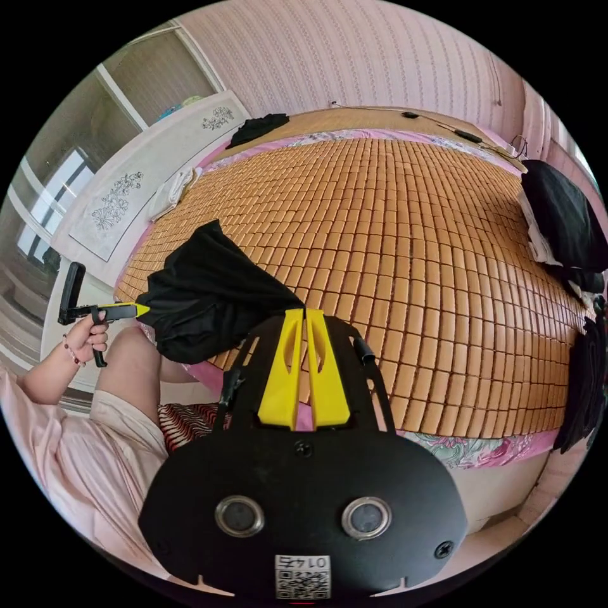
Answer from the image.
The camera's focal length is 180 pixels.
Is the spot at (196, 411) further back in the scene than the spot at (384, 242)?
yes
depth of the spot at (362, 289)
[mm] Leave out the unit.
256
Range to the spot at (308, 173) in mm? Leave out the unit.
431
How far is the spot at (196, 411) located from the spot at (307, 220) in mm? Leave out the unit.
547
